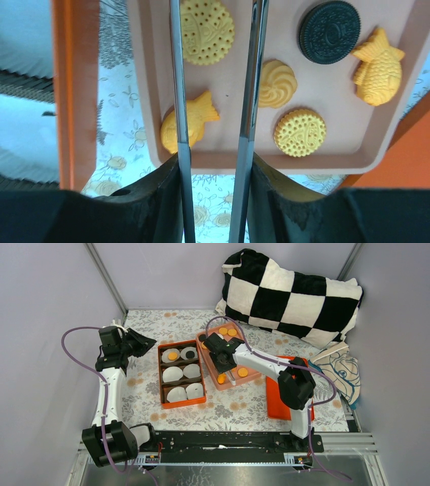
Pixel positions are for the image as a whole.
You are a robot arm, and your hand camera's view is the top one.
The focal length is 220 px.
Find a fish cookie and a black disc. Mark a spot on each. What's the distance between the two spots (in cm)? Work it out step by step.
Fish cookie: pixel (195, 121), depth ≈ 18.7 cm
Black disc: pixel (329, 32), depth ≈ 16.8 cm
Difference in the image plane ≈ 12.6 cm
Depth difference = 18.7 − 16.8 = 1.9 cm
Total distance = √(difference in the image plane² + depth difference²) = √(12.6² + 1.9²) = 12.7 cm
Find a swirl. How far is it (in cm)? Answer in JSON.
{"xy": [276, 83], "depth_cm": 18.0}
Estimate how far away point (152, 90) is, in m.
0.18
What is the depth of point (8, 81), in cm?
15.2
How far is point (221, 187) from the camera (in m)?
0.26
